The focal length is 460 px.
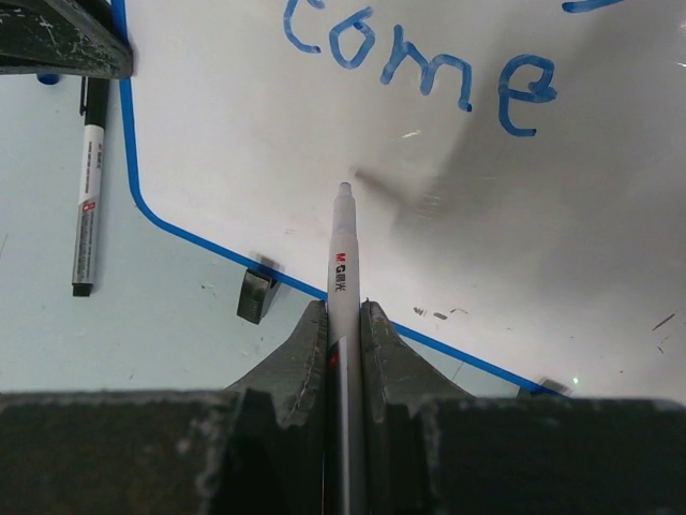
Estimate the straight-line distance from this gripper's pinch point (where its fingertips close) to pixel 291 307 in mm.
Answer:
111

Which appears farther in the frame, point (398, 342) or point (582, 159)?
point (582, 159)

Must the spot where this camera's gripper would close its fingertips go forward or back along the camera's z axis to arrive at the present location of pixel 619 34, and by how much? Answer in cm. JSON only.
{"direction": "back", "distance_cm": 1.9}

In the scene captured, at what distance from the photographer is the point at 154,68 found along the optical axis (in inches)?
7.50

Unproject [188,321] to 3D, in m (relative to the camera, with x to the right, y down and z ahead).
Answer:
(-0.087, 0.036, 0.259)

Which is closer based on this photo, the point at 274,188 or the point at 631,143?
the point at 631,143

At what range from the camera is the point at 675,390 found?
0.646 feet

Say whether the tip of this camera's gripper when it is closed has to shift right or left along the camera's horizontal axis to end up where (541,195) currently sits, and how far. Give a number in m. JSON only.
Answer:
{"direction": "right", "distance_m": 0.071}

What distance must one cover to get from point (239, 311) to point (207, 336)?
33 mm

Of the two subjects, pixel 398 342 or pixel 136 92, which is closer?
pixel 398 342

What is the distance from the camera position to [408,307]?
22.3 cm

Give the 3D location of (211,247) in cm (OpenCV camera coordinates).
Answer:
(-6.9, -0.5, 24.4)

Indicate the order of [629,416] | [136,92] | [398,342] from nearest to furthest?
[629,416], [398,342], [136,92]

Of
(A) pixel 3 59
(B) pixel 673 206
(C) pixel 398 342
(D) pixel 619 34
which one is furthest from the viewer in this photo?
(A) pixel 3 59

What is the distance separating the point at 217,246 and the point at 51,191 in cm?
11.7

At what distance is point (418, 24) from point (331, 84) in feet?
0.123

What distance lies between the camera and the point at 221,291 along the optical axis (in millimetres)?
260

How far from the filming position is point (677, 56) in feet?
0.421

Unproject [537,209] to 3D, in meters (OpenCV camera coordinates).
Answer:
(0.073, -0.018, 0.171)

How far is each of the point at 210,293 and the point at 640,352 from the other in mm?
213

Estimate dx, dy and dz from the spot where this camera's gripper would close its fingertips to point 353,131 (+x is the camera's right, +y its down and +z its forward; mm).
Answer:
(3, -66, 27)

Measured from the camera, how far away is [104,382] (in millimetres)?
256

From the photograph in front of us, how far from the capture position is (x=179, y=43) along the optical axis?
0.590 ft

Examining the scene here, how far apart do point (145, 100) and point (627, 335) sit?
23.0 centimetres

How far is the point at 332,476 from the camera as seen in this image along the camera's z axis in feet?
0.307

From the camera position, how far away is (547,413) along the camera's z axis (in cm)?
3.3

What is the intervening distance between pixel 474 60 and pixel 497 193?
4.9 cm
